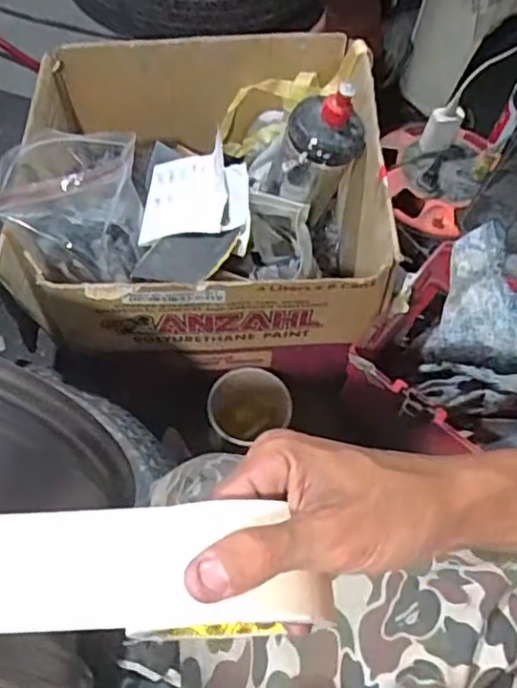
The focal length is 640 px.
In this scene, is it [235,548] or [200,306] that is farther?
[200,306]

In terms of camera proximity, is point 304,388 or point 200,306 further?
point 304,388

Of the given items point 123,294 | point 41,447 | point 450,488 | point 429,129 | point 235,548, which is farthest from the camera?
point 429,129

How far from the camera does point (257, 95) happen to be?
0.769m

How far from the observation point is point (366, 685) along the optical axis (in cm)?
42.4

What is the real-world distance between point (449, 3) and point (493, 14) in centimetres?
6.7

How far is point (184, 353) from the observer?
2.349ft

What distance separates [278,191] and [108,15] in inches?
20.47

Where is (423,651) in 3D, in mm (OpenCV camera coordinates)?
(112, 209, 432)

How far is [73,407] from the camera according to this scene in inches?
17.30

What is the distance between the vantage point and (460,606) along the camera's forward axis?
0.438m

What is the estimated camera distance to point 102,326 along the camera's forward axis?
2.175ft

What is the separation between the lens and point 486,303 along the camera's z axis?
28.25 inches

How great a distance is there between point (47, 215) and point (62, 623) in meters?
0.444

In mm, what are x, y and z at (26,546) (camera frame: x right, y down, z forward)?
(-99, 87, 264)

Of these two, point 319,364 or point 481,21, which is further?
point 481,21

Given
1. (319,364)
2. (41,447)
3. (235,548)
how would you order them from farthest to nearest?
(319,364) > (41,447) > (235,548)

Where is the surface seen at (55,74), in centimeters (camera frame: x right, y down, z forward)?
(-22.7, -29.9, 71.7)

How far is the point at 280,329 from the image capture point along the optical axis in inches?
27.10

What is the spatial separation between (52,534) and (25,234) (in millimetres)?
413

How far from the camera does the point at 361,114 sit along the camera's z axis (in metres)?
0.714

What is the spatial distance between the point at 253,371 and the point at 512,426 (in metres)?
0.301

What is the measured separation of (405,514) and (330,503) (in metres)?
0.033
